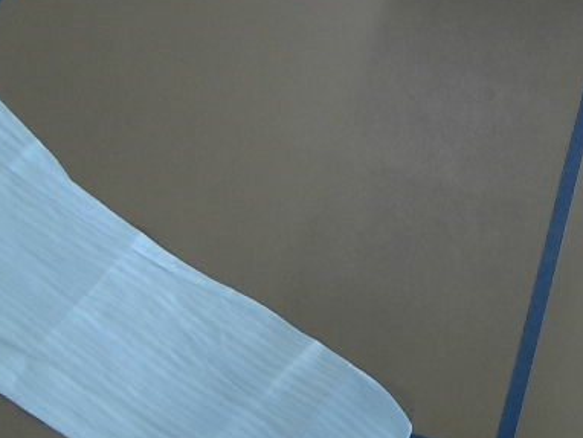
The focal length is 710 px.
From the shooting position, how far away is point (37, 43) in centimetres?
49.3

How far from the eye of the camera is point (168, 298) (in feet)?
1.40

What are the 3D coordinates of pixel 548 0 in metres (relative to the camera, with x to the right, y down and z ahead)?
(0.178, -0.151, 0.485)

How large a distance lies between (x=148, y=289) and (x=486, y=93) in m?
0.25

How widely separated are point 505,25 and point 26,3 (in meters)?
0.32

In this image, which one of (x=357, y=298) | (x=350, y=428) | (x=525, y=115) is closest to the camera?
(x=350, y=428)

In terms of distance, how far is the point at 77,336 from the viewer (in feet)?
1.38

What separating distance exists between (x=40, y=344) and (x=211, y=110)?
0.579ft

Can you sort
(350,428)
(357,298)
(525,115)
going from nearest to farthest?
(350,428), (357,298), (525,115)

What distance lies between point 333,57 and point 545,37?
0.477 ft

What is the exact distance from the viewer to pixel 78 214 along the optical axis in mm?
448

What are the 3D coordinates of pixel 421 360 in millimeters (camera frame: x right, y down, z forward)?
(76, 83, 404)

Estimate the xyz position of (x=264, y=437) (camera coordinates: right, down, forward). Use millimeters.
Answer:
(-15, 123, 393)

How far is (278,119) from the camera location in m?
0.46

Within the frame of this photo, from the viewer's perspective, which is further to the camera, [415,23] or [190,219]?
[415,23]

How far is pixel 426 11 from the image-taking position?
0.49m

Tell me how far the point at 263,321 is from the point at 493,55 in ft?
0.77

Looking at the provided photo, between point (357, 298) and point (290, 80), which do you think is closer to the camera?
point (357, 298)

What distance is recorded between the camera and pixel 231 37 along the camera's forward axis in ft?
1.60

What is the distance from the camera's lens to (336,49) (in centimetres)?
48.0

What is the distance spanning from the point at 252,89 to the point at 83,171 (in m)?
0.12

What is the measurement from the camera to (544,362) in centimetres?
39.8

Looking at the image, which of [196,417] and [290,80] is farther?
[290,80]
